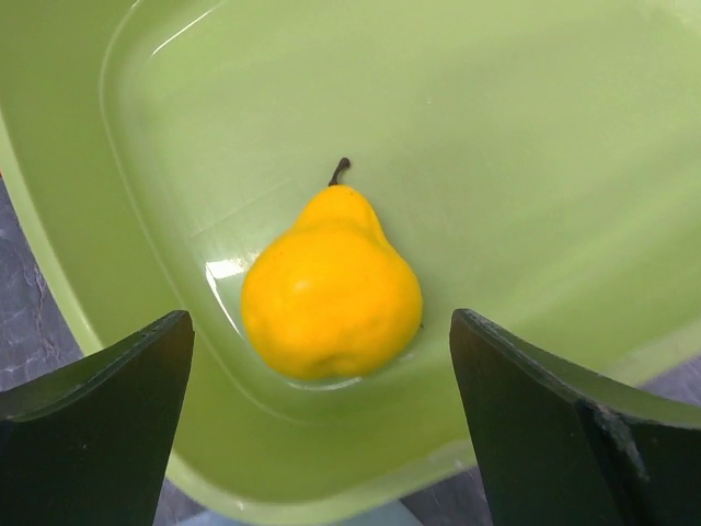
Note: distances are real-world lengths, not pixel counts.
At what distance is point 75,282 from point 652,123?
27.1cm

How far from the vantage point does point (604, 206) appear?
23.5 cm

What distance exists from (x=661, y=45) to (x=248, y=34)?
21.2 centimetres

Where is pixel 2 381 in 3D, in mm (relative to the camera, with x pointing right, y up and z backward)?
(-193, -66, -250)

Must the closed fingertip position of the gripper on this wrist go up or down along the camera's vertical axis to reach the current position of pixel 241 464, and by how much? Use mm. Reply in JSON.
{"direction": "down", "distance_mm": 57}

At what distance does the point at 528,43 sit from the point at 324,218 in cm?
14.6

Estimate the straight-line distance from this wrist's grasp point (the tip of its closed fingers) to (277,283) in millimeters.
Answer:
38

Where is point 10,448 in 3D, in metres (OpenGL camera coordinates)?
(-0.046, -0.025, -0.061)

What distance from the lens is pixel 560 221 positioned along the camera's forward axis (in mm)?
235

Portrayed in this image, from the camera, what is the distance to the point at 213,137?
25.1cm

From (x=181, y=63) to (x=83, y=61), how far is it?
0.160 feet

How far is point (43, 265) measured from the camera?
0.171 metres

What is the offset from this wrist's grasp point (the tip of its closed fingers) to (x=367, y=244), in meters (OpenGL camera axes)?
(0.016, 0.025, -0.039)

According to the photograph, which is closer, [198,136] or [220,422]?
[220,422]

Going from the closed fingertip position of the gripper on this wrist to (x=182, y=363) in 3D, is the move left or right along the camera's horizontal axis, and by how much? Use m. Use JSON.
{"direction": "left", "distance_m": 0.039}

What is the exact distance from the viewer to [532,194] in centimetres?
23.8

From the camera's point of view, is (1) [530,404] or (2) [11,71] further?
(2) [11,71]

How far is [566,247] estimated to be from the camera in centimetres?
23.3

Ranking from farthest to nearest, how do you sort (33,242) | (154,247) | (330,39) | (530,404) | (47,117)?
(330,39)
(154,247)
(47,117)
(33,242)
(530,404)

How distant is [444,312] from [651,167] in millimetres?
122

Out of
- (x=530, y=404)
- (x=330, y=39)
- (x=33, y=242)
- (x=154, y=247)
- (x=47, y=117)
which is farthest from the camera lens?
(x=330, y=39)

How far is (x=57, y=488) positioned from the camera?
72 millimetres

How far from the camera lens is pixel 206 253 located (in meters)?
0.244

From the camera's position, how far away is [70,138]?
0.212m

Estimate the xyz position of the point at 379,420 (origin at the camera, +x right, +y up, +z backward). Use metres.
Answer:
(0.012, -0.067, -0.201)

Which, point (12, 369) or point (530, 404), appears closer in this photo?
point (530, 404)

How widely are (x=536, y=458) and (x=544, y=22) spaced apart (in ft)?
0.767
